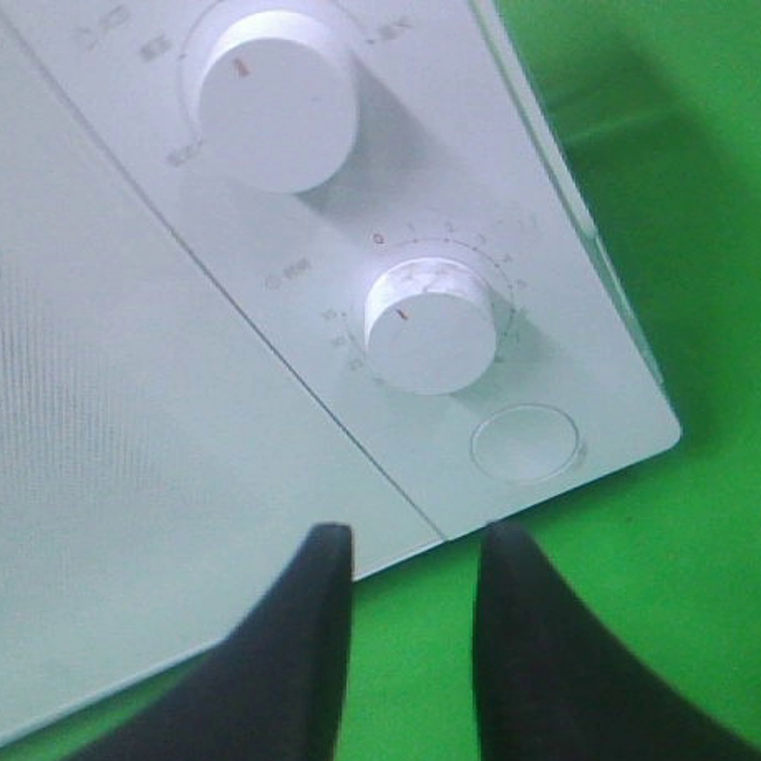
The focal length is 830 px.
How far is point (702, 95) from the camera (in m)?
0.483
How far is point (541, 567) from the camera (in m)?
0.108
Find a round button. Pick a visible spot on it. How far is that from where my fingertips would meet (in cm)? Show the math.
Where the fingertips would meet: pixel (416, 582), depth ≈ 12.0 cm
Round button: pixel (526, 443), depth ≈ 26.0 cm
Ahead = object depth − fingertip depth = 26.0 − 12.0 = 14.0 cm
Right of the fingertips ≈ 3.5 cm
Down from the fingertips ≈ -0.7 cm
Distance = √(ahead² + right² + down²) = √(14.0² + 3.5² + (-0.7)²) = 14.4 cm
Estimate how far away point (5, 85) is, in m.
0.195
